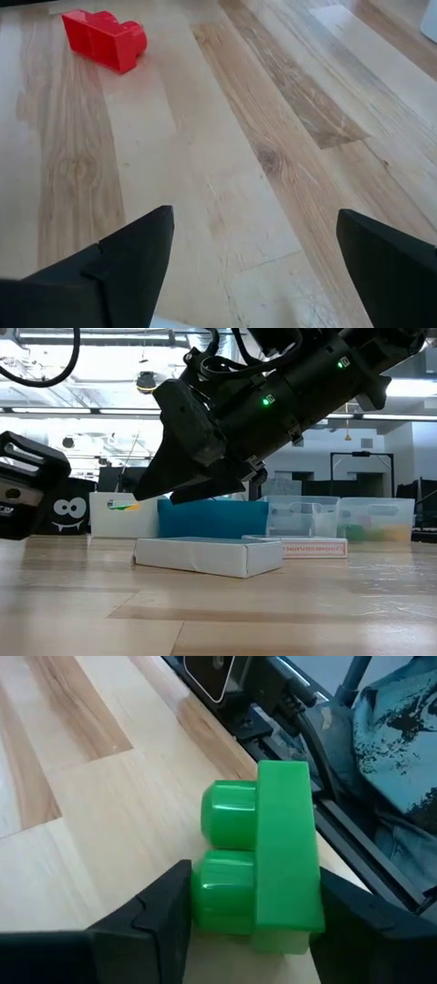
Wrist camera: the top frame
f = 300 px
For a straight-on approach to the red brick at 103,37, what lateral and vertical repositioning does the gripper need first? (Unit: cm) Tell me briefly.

Roughly 10.9 cm left and 6.9 cm up.

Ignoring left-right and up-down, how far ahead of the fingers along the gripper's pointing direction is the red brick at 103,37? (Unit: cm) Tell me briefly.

16.0 cm or so.

